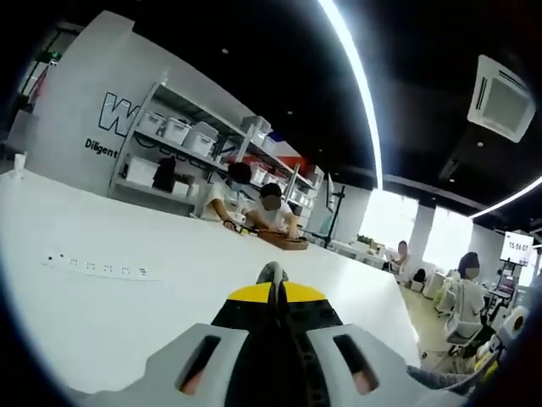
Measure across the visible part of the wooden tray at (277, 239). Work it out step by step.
True size ~ 35.5 cm
Opposite edges: (258, 234), (306, 248)
Apparent size = sqrt((306 - 258)**2 + (248 - 234)**2) = 50 px
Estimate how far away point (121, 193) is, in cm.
172.5
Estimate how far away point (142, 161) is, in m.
1.585
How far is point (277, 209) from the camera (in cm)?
170.6
